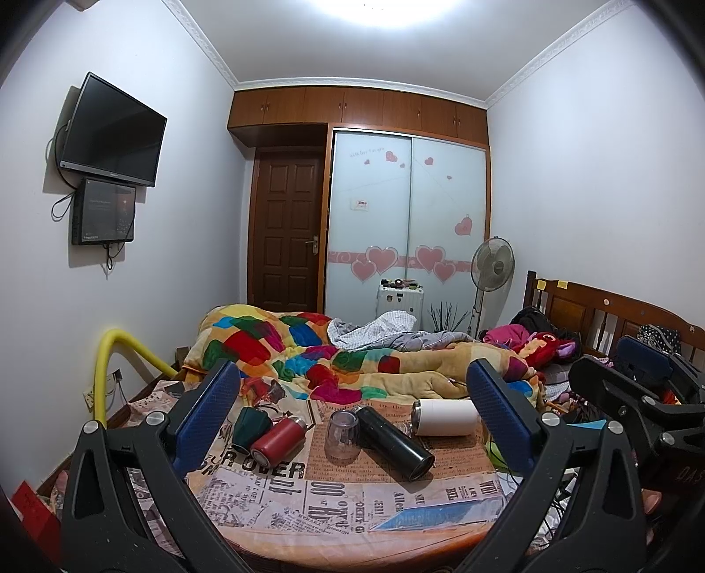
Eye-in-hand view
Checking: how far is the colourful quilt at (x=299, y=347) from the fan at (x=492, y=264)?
153.2 cm
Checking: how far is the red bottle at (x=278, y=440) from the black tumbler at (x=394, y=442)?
21.4 cm
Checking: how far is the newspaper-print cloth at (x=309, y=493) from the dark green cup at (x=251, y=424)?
17.6 cm
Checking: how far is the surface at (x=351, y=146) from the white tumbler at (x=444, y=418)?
233.1 cm
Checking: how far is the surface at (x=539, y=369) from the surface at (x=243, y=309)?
141.5 cm
